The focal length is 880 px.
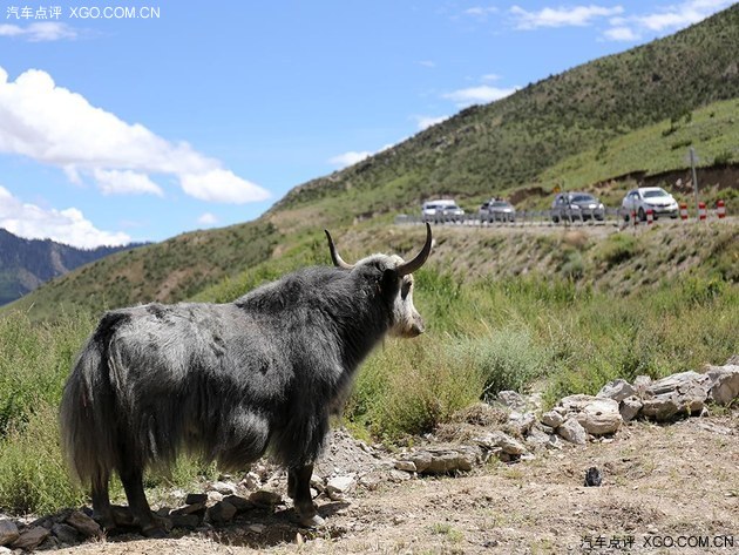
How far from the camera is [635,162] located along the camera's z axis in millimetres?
64250

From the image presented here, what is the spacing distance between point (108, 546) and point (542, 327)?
10250 millimetres

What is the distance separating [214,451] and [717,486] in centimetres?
451

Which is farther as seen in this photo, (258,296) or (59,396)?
(59,396)

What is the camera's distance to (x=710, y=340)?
13211mm

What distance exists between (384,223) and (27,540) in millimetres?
55976

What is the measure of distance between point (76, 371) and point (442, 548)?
3286 millimetres

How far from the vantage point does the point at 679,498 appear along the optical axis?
7.61 metres

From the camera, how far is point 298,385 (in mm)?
8016

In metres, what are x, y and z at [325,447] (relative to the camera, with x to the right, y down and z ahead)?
(-0.40, 1.56, 8.13)

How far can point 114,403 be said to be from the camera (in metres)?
7.18

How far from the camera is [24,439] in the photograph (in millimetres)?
8906

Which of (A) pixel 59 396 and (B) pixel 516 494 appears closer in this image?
(B) pixel 516 494

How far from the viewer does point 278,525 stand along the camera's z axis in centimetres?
809

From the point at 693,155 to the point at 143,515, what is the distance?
30674 millimetres

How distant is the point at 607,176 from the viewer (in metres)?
63.6

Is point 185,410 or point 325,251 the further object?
point 325,251

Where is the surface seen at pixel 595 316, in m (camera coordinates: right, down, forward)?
(4.42, 0.76, 17.31)

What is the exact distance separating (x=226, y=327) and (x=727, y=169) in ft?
155

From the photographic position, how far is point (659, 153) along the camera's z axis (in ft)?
207

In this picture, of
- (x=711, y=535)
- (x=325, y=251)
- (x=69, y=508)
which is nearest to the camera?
(x=711, y=535)

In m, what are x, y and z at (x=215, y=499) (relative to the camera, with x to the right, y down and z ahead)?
(-1.50, 2.16, 8.60)

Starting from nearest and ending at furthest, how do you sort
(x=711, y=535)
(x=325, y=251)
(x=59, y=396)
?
(x=711, y=535)
(x=59, y=396)
(x=325, y=251)
